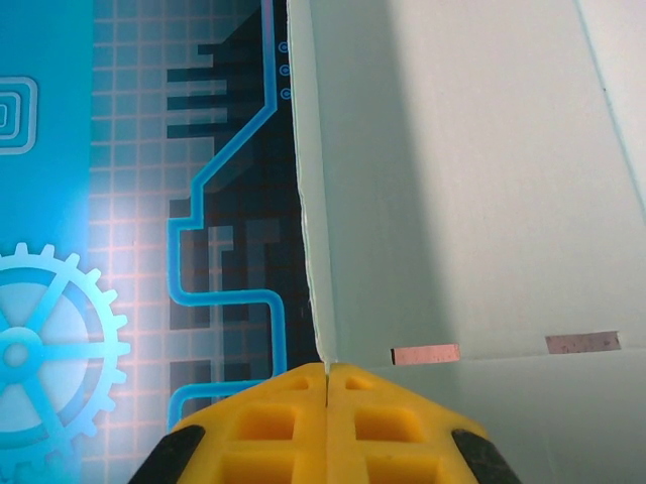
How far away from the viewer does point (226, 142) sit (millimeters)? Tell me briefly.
Point (226, 142) has a depth from the camera of 552 mm.

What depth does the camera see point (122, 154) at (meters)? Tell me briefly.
From where the picture was taken, point (122, 154) is about 0.546 m away.

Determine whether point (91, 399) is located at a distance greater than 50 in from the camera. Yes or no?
No

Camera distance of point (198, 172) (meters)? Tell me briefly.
In this image, the depth of point (198, 172) is roughly 0.545 m.

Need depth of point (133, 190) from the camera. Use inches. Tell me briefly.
Along the camera's viewing axis, point (133, 190) is 21.2 in out.

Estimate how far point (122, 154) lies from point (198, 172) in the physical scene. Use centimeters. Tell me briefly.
The actual distance between point (198, 172) and point (122, 154) is close to 11.0 cm.

